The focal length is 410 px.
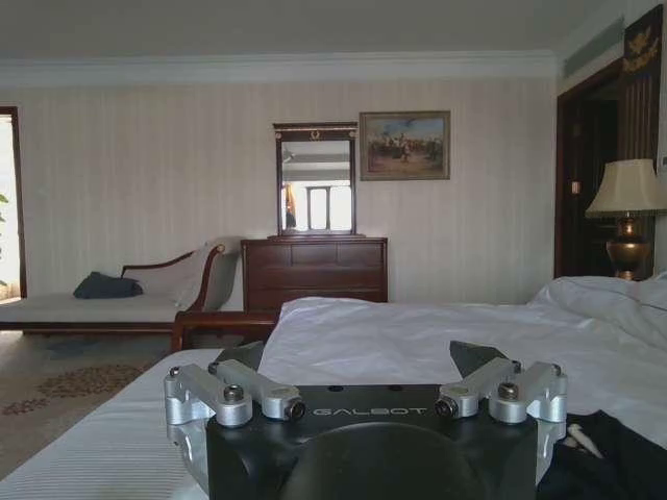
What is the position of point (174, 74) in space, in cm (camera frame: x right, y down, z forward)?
(-140.4, -159.7, 355.8)

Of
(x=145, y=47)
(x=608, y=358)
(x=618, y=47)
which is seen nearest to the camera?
(x=608, y=358)

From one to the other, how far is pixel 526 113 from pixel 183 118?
118.03 inches

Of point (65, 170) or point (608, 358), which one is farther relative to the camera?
point (65, 170)

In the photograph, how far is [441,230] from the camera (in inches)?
142.81

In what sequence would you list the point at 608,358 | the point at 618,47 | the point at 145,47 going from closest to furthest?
the point at 608,358 < the point at 618,47 < the point at 145,47

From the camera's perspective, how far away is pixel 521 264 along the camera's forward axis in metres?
3.633

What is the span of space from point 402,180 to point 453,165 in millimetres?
468

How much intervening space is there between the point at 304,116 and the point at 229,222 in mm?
1142

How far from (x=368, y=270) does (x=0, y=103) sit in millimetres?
3541

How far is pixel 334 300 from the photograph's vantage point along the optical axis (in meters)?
1.684

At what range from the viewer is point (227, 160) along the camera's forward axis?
3.604 meters

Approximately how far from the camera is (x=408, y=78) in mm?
3552

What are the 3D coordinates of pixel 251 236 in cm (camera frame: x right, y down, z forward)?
(-74.1, -17.8, 363.9)

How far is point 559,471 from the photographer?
48.9cm

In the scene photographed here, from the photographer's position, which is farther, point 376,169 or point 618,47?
point 376,169

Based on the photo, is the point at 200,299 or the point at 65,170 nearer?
the point at 200,299

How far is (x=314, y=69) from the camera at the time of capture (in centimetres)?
355.2

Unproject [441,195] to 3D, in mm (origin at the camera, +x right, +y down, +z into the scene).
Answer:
(931, -543, 3610)

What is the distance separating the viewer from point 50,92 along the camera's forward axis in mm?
3576

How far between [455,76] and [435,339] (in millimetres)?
3112

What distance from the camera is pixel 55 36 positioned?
3.121m

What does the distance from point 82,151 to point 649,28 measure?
4.308m
